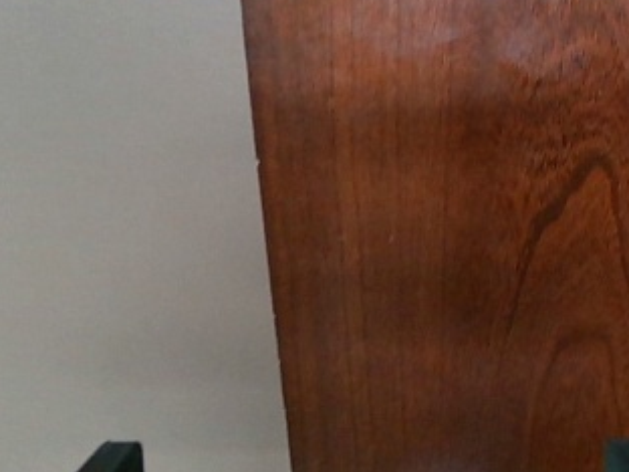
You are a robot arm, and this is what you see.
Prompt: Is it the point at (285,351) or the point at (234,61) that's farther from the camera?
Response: The point at (234,61)

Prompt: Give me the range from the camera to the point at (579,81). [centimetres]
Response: Approximately 32.9 cm

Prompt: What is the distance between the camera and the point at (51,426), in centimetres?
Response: Approximately 71.0 cm

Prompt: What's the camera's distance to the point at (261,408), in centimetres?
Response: Approximately 67.1 cm

